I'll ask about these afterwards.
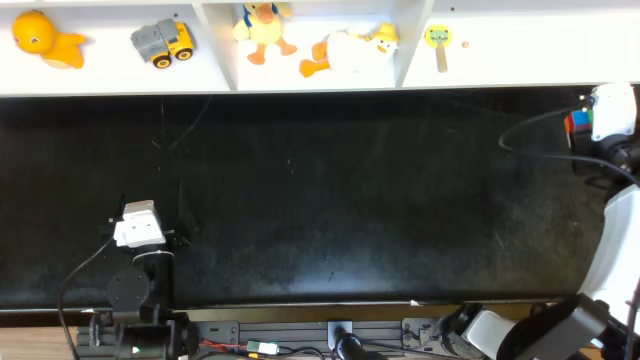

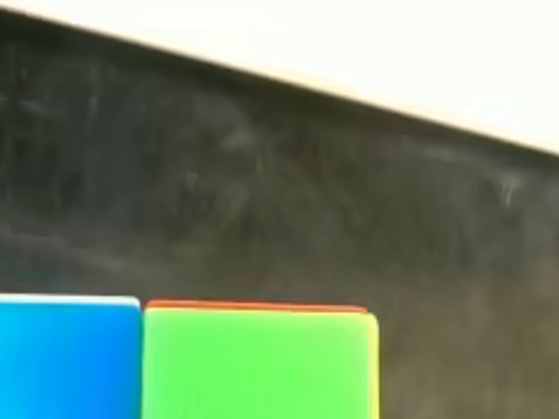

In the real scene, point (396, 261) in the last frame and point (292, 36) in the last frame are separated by 128 mm, point to point.
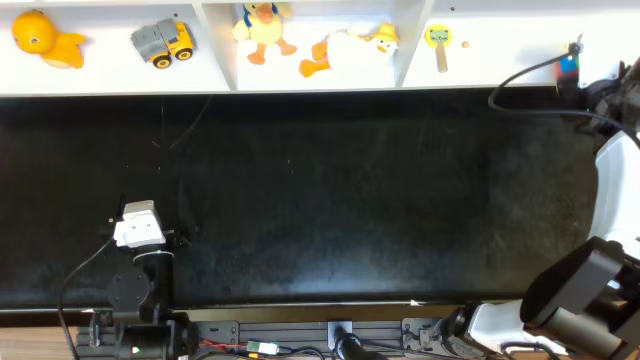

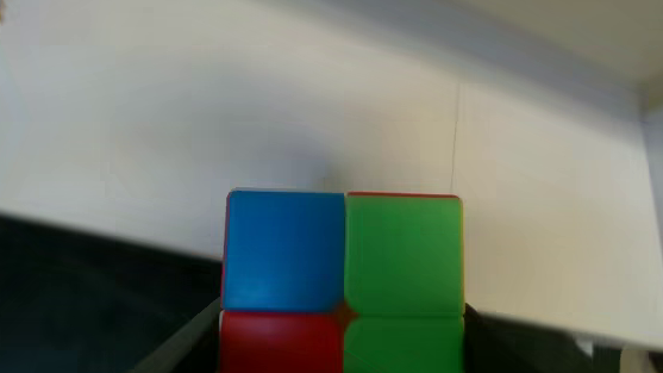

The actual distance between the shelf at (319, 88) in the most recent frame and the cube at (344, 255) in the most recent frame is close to 150 mm.
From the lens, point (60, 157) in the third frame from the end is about 267 mm away.
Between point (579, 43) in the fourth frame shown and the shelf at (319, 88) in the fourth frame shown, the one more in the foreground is the shelf at (319, 88) in the fourth frame shown.
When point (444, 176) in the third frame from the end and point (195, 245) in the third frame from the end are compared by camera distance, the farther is point (444, 176) in the third frame from the end.
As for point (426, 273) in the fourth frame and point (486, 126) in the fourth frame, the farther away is point (486, 126) in the fourth frame.
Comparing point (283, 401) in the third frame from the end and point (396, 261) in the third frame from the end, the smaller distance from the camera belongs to point (283, 401) in the third frame from the end.
